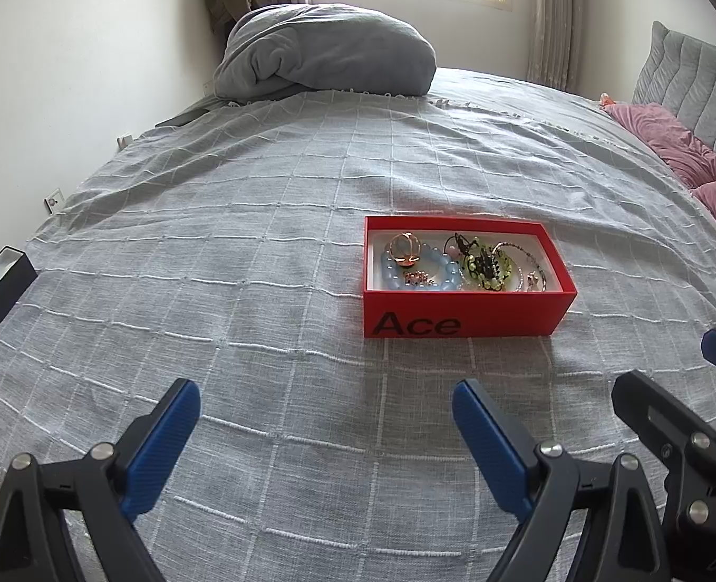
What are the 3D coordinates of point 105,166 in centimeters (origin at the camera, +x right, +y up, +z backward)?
(-56.4, 29.0, -53.3)

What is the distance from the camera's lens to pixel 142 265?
1.090 ft

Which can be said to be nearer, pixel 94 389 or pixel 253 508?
pixel 253 508

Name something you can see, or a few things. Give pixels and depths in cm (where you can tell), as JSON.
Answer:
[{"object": "bundled grey duvet", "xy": [322, 53], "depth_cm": 64.9}, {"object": "checked bedspread", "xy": [233, 289], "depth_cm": 30.6}, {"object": "gold ring", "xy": [404, 246]}, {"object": "pale blue bead bracelet", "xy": [416, 277]}]

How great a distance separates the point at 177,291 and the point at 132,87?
1.567 m

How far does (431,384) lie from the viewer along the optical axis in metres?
0.240

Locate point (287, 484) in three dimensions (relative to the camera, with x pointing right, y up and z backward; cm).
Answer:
(-4.5, -13.1, -18.8)

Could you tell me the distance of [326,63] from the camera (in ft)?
2.158

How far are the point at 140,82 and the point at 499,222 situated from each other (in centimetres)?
179.3

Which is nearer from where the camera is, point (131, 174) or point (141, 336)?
point (141, 336)

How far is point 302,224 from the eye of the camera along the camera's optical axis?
372mm

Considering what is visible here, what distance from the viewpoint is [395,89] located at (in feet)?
2.418

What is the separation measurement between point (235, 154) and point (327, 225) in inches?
10.90

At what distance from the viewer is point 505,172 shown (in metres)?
0.461

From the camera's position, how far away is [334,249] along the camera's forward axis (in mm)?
343

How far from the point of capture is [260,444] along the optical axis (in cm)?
20.8

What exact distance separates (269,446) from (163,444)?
150 mm

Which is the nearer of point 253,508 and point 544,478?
point 544,478
